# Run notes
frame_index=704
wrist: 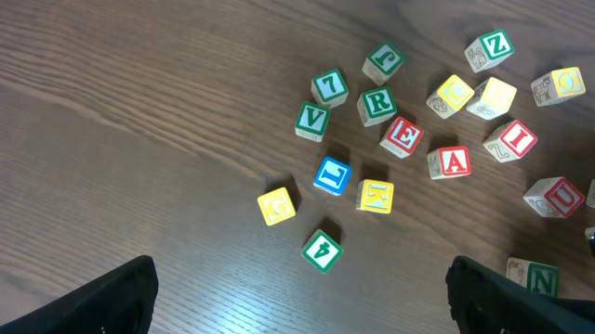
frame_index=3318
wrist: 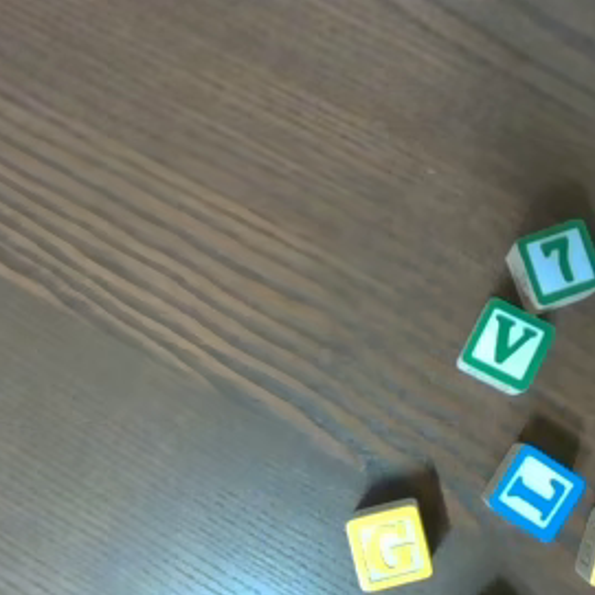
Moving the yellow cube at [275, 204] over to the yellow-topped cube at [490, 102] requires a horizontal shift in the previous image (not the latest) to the right.
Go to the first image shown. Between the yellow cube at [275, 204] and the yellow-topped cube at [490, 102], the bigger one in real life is the yellow-topped cube.
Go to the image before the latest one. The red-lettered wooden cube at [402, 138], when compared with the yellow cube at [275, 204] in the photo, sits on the right.
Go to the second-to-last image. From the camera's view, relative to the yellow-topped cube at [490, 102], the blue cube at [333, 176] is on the left.
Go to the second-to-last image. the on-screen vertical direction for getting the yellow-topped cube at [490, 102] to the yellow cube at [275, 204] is down
